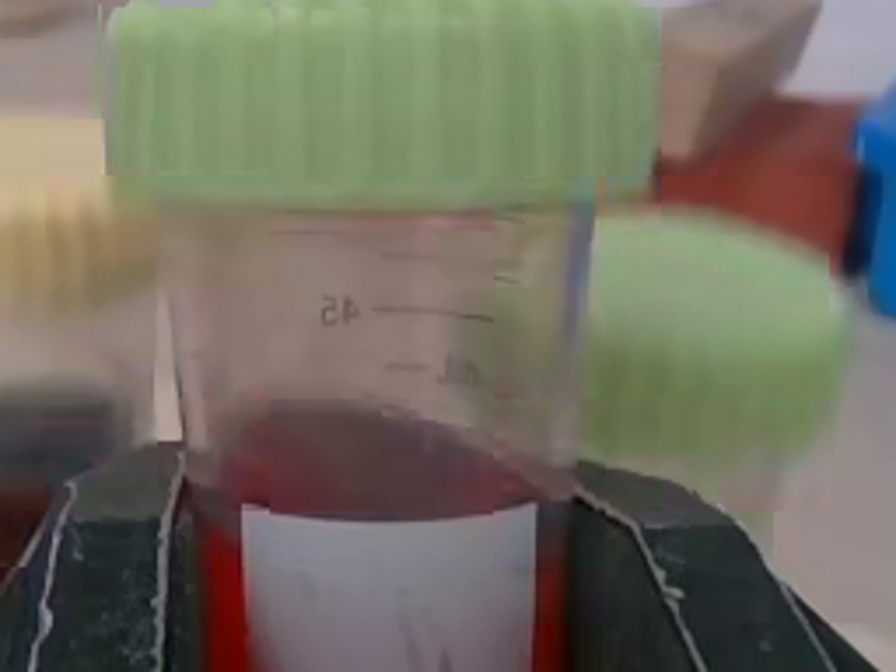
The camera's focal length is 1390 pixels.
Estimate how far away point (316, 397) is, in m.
0.075
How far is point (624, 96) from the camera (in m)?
0.072
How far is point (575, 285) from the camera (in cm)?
7.6
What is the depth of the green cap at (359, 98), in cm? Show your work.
Actual span ≈ 2.9 cm
Endpoints: (110, 98), (656, 98)
Span in the image = 656 − 110 = 546 px
Distance from the camera = focal length × actual span / span in the image = 1390 × 2.9 / 546 = 7.4 cm
